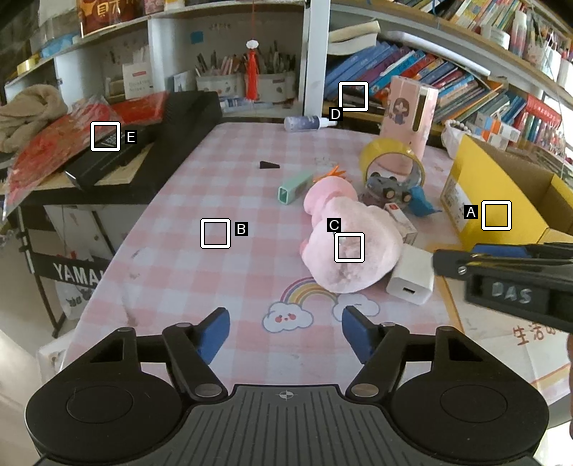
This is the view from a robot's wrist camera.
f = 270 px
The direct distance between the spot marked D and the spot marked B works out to 19.6 inches.
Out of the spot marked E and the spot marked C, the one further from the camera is the spot marked E.
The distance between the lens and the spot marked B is 11.7 inches.
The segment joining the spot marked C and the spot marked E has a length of 19.8 inches.
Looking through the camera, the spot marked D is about 22.1 inches away.
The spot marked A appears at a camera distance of 9.3 inches.
